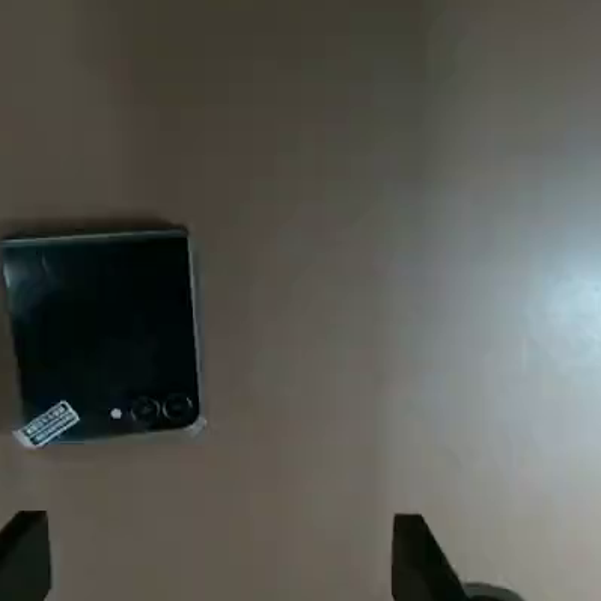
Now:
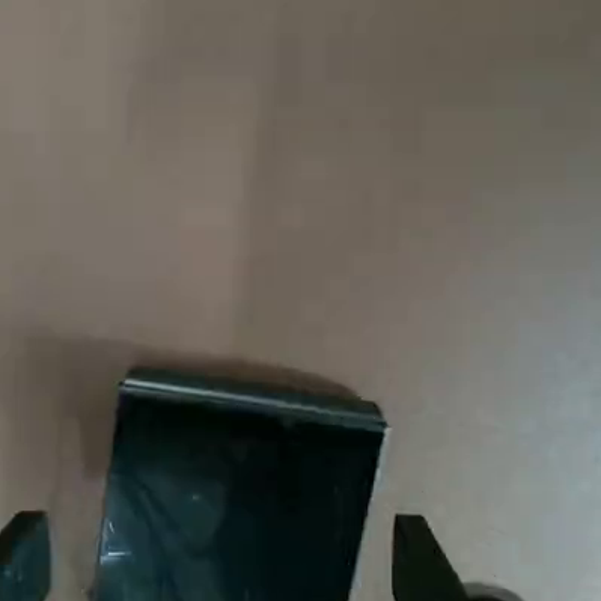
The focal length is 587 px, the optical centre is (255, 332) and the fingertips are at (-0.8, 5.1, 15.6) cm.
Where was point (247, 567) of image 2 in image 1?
[121, 351]
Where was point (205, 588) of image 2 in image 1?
[97, 373]
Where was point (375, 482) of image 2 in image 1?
[191, 276]
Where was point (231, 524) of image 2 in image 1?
[102, 324]
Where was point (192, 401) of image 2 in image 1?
[55, 243]
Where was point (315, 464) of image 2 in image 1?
[146, 268]
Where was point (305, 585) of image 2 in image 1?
[163, 354]
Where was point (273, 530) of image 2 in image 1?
[132, 321]
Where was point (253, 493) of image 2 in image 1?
[111, 298]
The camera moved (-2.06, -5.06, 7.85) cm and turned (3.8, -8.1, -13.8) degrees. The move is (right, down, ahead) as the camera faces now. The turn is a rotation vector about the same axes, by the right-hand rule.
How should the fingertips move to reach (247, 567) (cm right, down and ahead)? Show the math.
In image 1: (121, 351)
Lens distortion: small
Corrected for the turn = (121, 351) rotated by (-3.8, 8.1, 13.8) degrees = (200, 367)
Parallax in y = 367 - 567 = -200 px
Pixels from centre = 367 - 332 = 35 px
Depth = (focal length * move down - pixels from centre * move ahead) / parallax = (587 * (-5.06) - 35 * 7.85) / (-200) = (-2970.22 - 274.75) / (-200) = -3244.97 / (-200) = 16.2 cm
Right of the camera = (x - centre x) * depth / focal length = (247 - 255) * 16.2 / 587 = -0.2 cm
Down from the camera = (y - centre y) * depth / focal length = (567 - 332) * 16.2 / 587 = 6.5 cm
From the fingertips = (right, down, depth) - fingertips = (-0.2, 6.5, 16.2) - (-0.8, 5.1, 15.6) = (0.6, 1.4, 0.6) cm
Between the fingers? maybe
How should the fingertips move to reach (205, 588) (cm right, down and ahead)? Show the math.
In image 1: (97, 373)
Lens distortion: small
Corrected for the turn = (97, 373) rotated by (-3.8, 8.1, 13.8) degrees = (172, 382)
Parallax in y = 382 - 588 = -206 px
Pixels from centre = 382 - 332 = 50 px
Depth = (focal length * move down - pixels from centre * move ahead) / parallax = (587 * (-5.06) - 50 * 7.85) / (-206) = (-2970.22 - 392.5) / (-206) = -3362.72 / (-206) = 16.3 cm
Right of the camera = (x - centre x) * depth / focal length = (205 - 255) * 16.3 / 587 = -1.4 cm
Down from the camera = (y - centre y) * depth / focal length = (588 - 332) * 16.3 / 587 = 7.1 cm
From the fingertips = (right, down, depth) - fingertips = (-1.4, 7.1, 16.3) - (-0.8, 5.1, 15.6) = (-0.6, 2.0, 0.7) cm
Between the fingers? no
